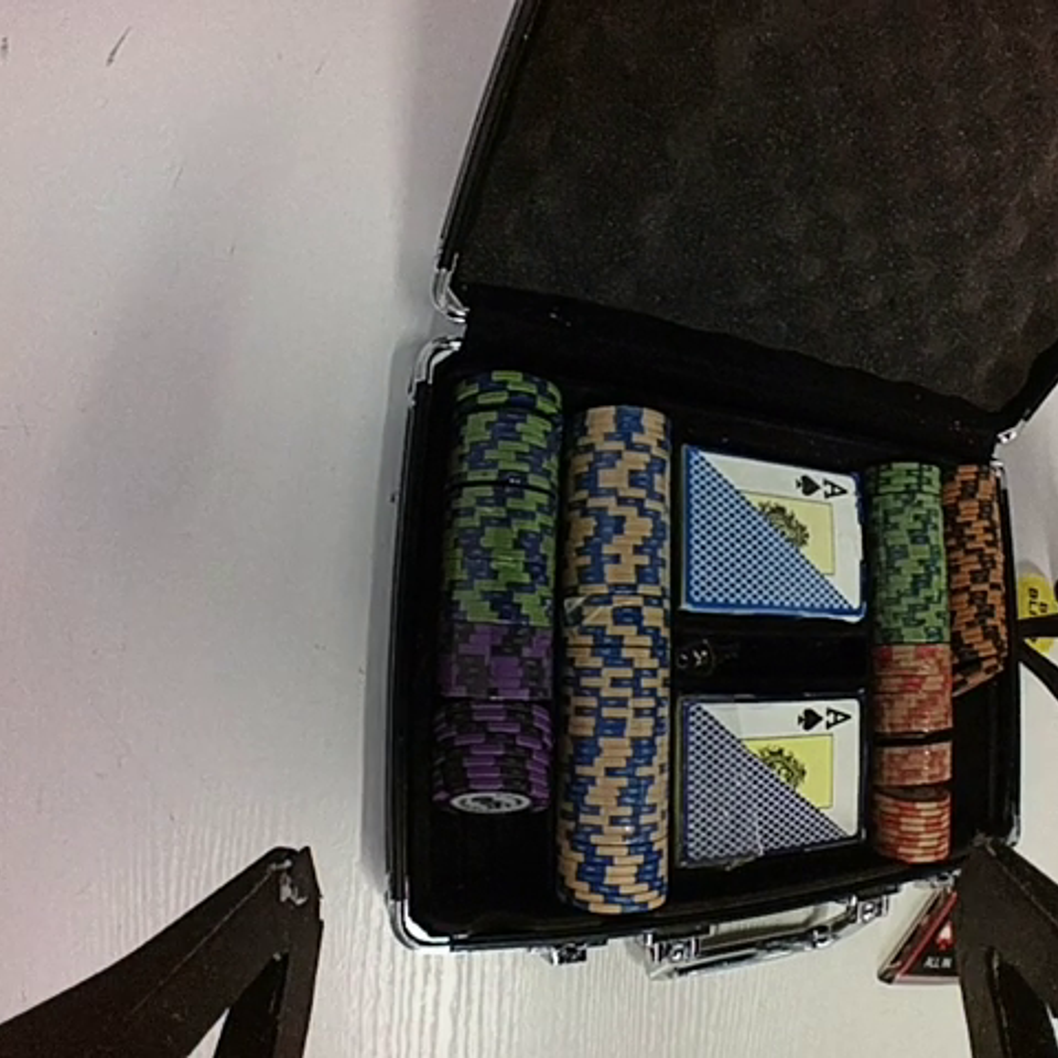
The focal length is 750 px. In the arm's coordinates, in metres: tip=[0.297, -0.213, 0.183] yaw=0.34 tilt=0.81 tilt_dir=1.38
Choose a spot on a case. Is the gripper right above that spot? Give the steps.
Case: pixel (829, 232)
Going straight down, the gripper lands at: (418, 777)
Offset right in the picture ≈ 0.128 m
Offset up in the picture ≈ 0.199 m
Picture right, in the arm's axes = (cos(yaw), sin(yaw)) = (cos(0.34), sin(0.34)) = (0.943, 0.333)
Picture up, in the arm's axes = (-sin(yaw), cos(yaw)) = (-0.333, 0.943)
Move = offset right × picture right + offset up × picture up = 0.128 × (0.943, 0.333) + 0.199 × (-0.333, 0.943) = (0.054, 0.230) m
Target = tip + move = (0.297, -0.213) + (0.054, 0.230) = (0.351, 0.017) m
Distance to move = √(0.054² + 0.230²) = 0.236 m
Lined up (within 0.02 m)? 0.236 ≥ 0.02, so no
